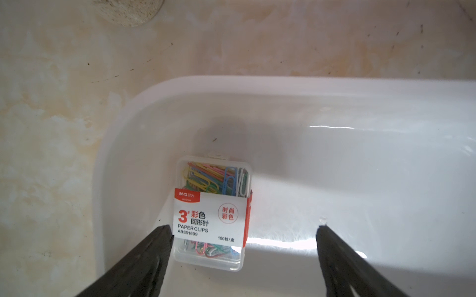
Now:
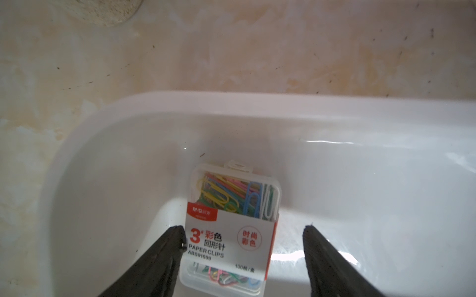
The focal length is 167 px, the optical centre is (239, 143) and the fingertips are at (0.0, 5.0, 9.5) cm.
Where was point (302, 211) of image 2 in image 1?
[296, 194]
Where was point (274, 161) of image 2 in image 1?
[277, 145]
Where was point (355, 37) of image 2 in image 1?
[352, 33]
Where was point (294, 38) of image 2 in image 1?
[297, 35]
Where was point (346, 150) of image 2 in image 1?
[344, 135]
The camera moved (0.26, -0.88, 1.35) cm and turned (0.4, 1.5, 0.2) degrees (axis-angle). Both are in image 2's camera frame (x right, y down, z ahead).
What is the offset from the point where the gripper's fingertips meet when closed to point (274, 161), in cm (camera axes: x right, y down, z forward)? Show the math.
Match in image 1: (277, 145)
Lens distortion: small
With the camera's turn undone = (277, 145) rotated by (-0.4, -1.5, -0.2) degrees = (272, 146)
Disparity in y = 146 - 161 = -15 px
Pixels from centre = 146 - 143 = 3 px
Depth = (focal length * move down - pixels from centre * move ahead) / disparity = (167 * (-0.88) - 3 * 1.35) / (-15) = (-146.96 - 4.05) / (-15) = -151.01 / (-15) = 10.1 cm
Right of the camera = (x - centre x) * depth / focal length = (274 - 239) * 10.1 / 167 = 2.1 cm
Down from the camera = (y - centre y) * depth / focal length = (161 - 143) * 10.1 / 167 = 1.1 cm
Offset = (right, down, depth) - fingertips = (2.1, 1.1, 10.1) - (0.0, 5.0, 9.5) = (2.1, -3.9, 0.6) cm
Would the fingertips close on that exact spot? no
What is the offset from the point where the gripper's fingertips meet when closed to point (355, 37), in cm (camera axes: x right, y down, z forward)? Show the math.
Match in image 1: (352, 33)
Lens distortion: small
With the camera's turn undone = (352, 33) rotated by (-0.4, -1.5, -0.2) degrees = (345, 36)
Disparity in x = 345 - 355 = -10 px
Pixels from centre = 345 - 239 = 106 px
Depth = (focal length * move right - pixels from centre * move ahead) / disparity = (167 * 0.26 - 106 * 1.35) / (-10) = (43.42 - 143.1) / (-10) = -99.68 / (-10) = 10.0 cm
Right of the camera: about 7.0 cm
Down from the camera: about -6.0 cm
Offset = (right, down, depth) - fingertips = (7.0, -6.0, 10.0) - (0.0, 5.0, 9.5) = (7.0, -11.0, 0.5) cm
Would the fingertips close on that exact spot? no
